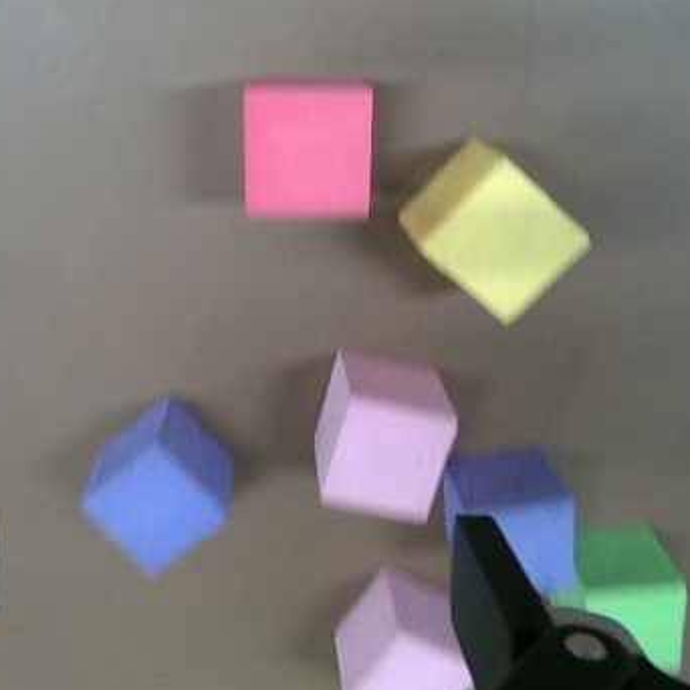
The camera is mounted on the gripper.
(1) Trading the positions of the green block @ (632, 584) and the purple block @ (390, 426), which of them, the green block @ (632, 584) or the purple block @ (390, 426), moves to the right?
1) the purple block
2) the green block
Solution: 1)
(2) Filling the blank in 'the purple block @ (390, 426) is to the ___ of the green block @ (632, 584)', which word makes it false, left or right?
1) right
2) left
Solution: 1)
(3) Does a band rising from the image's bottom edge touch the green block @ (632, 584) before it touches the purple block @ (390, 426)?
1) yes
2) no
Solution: 1)
